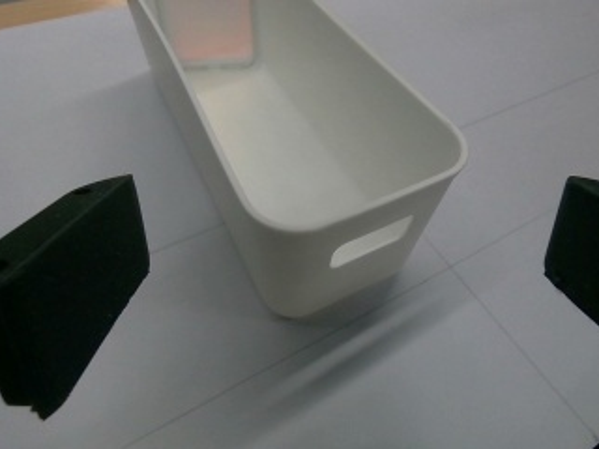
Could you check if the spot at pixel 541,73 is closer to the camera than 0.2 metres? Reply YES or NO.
NO
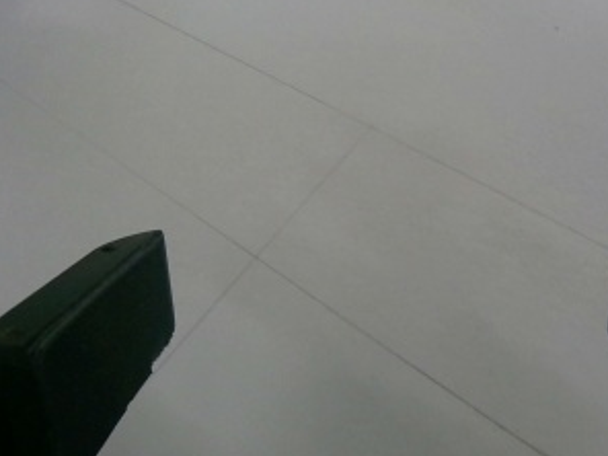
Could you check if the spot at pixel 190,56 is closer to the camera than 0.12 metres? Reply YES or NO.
NO
